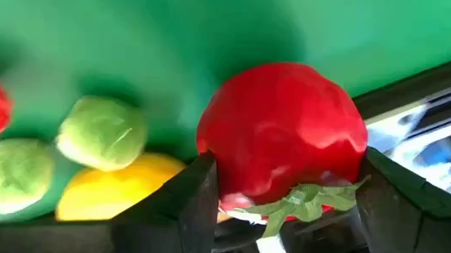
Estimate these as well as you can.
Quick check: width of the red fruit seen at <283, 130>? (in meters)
Just about 0.063 meters.
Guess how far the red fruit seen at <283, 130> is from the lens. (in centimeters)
Somewhere near 8.8 centimeters.
